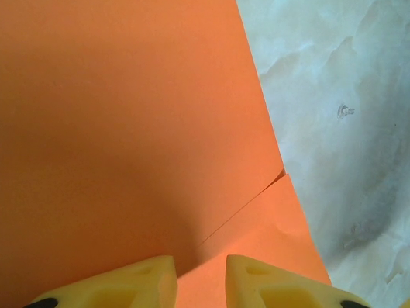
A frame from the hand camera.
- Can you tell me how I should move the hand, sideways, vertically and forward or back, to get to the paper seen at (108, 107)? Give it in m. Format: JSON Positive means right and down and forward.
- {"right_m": -0.021, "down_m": -0.051, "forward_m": -0.001}
